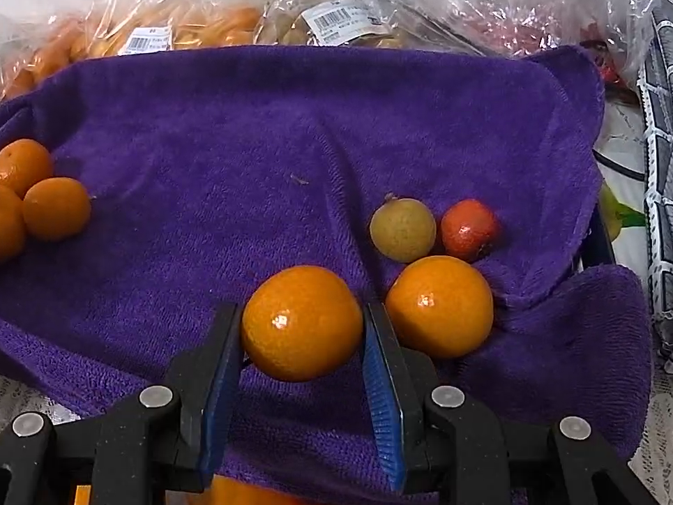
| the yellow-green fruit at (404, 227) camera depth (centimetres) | 15.3 |
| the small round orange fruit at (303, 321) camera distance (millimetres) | 103 |
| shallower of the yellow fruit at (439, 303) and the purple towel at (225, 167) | yellow fruit |
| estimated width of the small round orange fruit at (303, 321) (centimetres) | 3.1 |
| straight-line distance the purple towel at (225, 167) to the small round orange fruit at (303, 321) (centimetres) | 13.2 |
